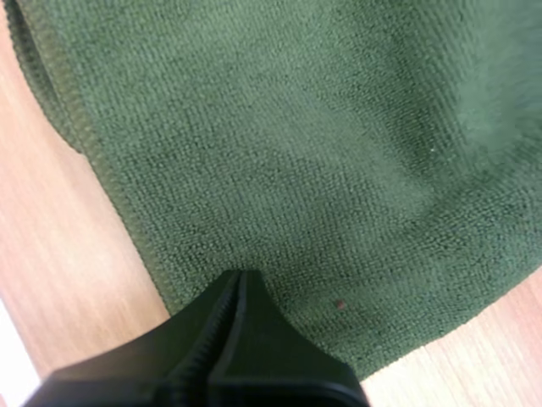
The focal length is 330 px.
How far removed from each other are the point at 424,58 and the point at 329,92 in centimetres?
4.5

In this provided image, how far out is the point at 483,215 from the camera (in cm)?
14.1

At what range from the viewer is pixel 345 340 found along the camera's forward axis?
0.417 ft

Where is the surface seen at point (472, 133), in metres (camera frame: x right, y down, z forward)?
(0.089, -0.031, 0.147)

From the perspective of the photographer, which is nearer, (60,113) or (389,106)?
(60,113)

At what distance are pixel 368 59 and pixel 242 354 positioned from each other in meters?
0.133

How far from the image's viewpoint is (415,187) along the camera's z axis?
0.142 m

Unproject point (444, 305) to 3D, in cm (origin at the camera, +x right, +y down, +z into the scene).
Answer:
(6.9, 4.3, 13.4)

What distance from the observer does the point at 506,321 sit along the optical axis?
146mm

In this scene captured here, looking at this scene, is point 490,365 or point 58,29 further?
point 490,365

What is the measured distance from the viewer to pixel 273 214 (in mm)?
130

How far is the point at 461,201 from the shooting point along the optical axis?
143 mm

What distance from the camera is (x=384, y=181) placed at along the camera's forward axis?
0.452 ft

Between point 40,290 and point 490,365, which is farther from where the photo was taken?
point 490,365

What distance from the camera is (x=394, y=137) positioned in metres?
0.145

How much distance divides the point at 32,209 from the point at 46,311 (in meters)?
0.037

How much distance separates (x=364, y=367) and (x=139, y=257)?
0.314 ft

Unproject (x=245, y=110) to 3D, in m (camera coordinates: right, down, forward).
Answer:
(-0.012, -0.036, 0.131)

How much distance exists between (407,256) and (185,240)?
89mm

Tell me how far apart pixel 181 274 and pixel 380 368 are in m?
0.086

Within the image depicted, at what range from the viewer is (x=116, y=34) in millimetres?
124
